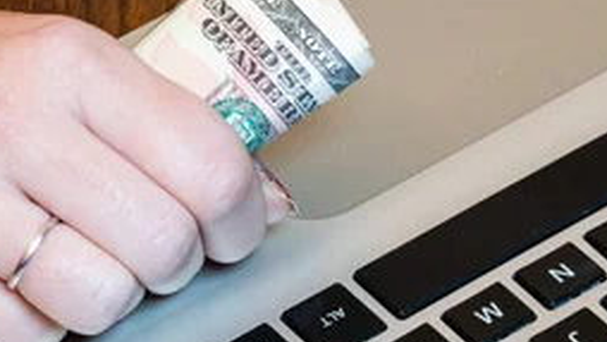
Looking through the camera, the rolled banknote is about 82.4 cm away.
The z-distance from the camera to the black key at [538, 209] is 82.8 cm.
